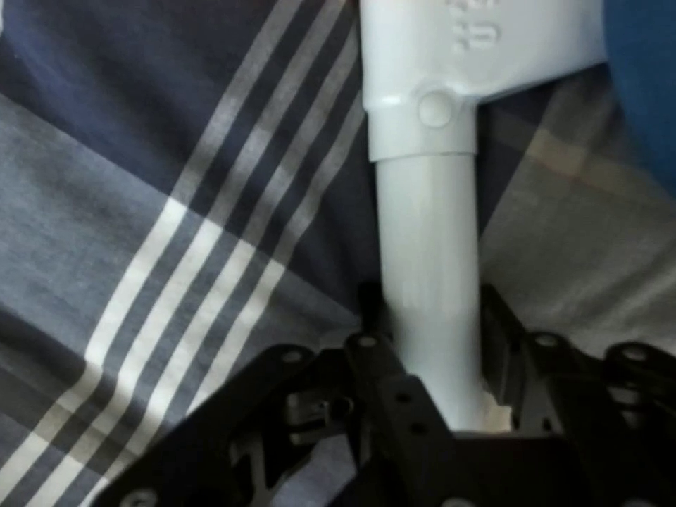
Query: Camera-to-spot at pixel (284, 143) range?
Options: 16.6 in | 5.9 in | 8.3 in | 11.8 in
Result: 5.9 in
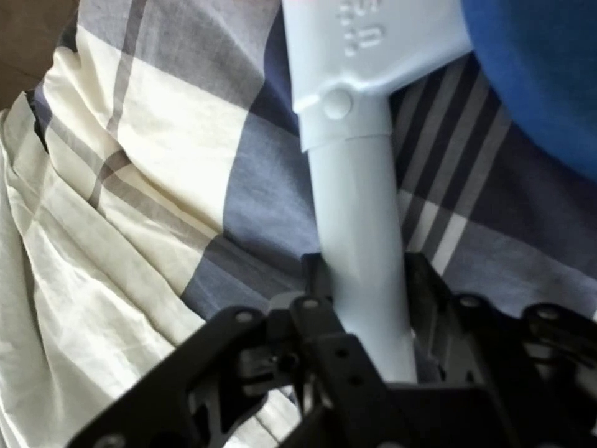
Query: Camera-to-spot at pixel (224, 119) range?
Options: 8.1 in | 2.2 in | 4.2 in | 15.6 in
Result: 8.1 in
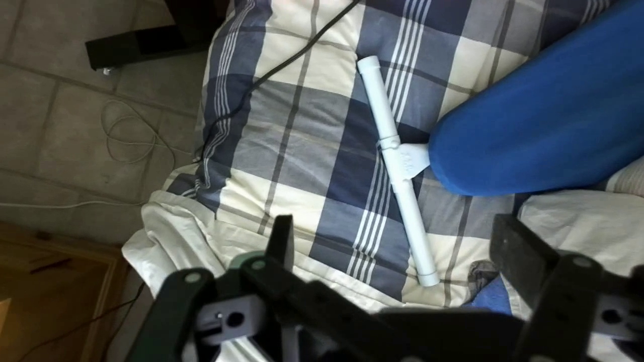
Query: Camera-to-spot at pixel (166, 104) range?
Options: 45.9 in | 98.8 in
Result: 45.9 in
